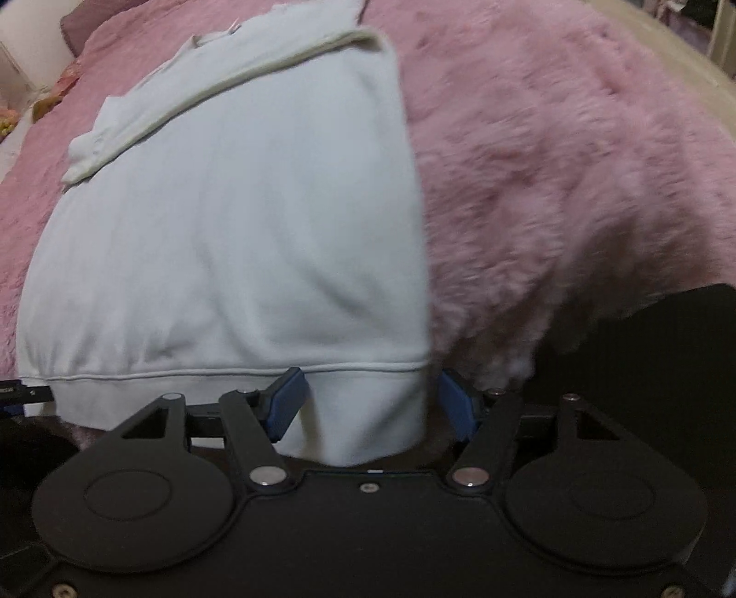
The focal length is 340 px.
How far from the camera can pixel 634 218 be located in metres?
0.118

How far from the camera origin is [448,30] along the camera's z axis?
0.197m

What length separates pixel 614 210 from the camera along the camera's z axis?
0.119 meters

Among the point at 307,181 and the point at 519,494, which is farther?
the point at 307,181

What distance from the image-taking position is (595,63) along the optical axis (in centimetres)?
14.7

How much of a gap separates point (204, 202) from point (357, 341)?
11.6 centimetres

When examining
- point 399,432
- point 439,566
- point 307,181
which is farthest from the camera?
point 307,181

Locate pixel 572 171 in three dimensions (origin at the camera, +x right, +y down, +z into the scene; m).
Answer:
(0.091, -0.058, 0.128)

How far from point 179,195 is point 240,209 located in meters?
0.058

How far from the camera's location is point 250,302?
143 millimetres

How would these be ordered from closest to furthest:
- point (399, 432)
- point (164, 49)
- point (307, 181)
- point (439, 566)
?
1. point (439, 566)
2. point (399, 432)
3. point (307, 181)
4. point (164, 49)

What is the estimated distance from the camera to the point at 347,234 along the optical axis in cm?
13.7

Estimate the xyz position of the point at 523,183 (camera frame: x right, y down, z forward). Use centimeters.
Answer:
(6.7, -5.0, 13.2)

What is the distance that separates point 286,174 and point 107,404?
167mm

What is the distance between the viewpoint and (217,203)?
0.539ft

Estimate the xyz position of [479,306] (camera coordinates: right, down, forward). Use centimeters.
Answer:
(4.5, 0.3, 13.6)

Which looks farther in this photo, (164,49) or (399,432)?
(164,49)

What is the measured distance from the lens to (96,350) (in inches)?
6.32

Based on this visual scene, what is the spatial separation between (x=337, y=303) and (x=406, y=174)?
6.2cm

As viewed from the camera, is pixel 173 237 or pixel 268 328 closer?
pixel 268 328

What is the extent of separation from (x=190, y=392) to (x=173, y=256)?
0.076 meters

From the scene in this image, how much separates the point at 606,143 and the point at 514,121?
0.049 meters

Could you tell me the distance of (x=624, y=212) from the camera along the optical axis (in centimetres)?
11.8
